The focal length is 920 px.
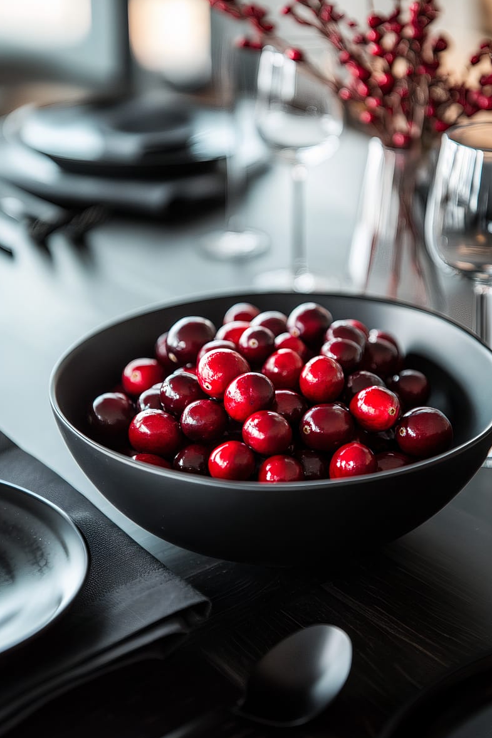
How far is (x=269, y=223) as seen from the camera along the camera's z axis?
120cm

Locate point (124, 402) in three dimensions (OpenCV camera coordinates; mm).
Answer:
(-85, 23, 647)

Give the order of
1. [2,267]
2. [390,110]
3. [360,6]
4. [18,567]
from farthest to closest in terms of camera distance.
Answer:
[360,6], [2,267], [390,110], [18,567]

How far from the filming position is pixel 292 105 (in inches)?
37.7

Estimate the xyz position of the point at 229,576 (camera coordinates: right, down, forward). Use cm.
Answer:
(-1, 13, 60)

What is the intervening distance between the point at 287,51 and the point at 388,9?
1544mm

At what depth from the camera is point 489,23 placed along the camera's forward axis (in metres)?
1.83

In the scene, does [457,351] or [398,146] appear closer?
[457,351]

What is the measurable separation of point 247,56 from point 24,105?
689mm

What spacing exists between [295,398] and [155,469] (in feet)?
0.40

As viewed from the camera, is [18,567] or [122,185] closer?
[18,567]

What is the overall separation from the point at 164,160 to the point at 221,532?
31.5 inches

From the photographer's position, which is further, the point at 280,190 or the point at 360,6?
the point at 360,6

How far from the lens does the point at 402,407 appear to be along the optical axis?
2.18ft

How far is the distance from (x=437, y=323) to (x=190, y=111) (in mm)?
795

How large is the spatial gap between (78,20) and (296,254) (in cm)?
216

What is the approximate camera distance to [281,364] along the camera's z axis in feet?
2.10

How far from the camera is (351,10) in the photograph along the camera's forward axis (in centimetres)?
239

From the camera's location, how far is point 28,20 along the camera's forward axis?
2.81 m

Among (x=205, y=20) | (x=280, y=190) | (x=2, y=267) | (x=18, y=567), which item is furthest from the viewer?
(x=205, y=20)

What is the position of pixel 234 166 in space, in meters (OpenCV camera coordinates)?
(-0.01, -0.25, 1.14)

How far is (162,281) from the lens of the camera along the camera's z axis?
105 centimetres

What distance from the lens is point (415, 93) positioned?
0.81m
